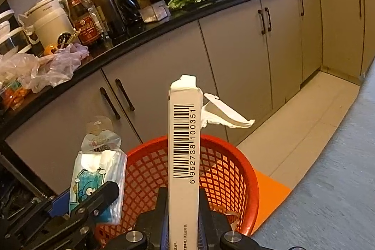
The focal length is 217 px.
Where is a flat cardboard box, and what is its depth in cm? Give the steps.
Position in the image: (184, 162)
Edge pixels: (167, 186), (198, 187)
Span in pixels = √((198 - 167)² + (187 - 186)²) = 31 px
Real span ≈ 1.4 cm
Depth = focal length · real span / span in pixels = 217 · 1.4 / 31 = 9.8 cm
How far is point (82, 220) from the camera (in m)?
0.139
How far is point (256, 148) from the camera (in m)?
1.158
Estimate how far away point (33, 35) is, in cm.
72.5
